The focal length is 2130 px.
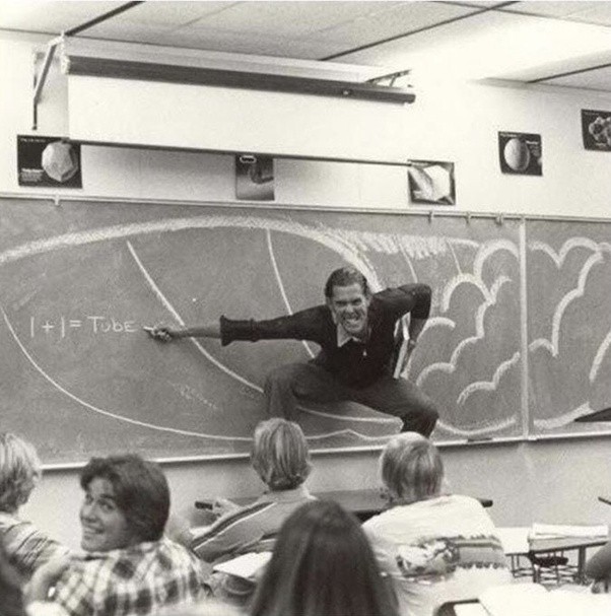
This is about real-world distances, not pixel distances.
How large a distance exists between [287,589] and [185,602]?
1654mm

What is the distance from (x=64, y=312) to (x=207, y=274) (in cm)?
79

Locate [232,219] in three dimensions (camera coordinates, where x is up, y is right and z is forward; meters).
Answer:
(0.39, -0.32, 9.50)

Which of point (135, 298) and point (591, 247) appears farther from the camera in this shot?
point (591, 247)

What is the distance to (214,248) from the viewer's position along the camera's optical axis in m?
9.43

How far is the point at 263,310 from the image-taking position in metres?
9.61

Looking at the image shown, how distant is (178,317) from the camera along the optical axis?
927 centimetres

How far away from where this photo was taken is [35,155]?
8.76 m

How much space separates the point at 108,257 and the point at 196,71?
34.3 inches

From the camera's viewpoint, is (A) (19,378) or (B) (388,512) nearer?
(B) (388,512)

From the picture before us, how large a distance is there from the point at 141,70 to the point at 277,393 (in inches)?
64.9

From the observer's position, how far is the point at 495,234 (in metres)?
10.7

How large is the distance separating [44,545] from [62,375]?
329 centimetres

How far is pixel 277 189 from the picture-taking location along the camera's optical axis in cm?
967

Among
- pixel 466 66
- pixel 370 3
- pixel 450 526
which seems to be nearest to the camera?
pixel 450 526

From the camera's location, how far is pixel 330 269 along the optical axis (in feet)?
32.4

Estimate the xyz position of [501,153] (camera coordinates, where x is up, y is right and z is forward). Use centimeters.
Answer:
(77, 99, 1069)

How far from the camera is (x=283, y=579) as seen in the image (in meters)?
3.20

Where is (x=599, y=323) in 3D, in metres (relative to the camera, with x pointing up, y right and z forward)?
(-0.08, 1.54, 11.13)

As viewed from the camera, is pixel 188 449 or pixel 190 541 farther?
pixel 188 449

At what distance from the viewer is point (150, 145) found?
8.83m

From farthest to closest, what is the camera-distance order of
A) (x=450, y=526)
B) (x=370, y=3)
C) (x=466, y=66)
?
(x=466, y=66) → (x=370, y=3) → (x=450, y=526)

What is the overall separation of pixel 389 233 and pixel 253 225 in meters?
0.86
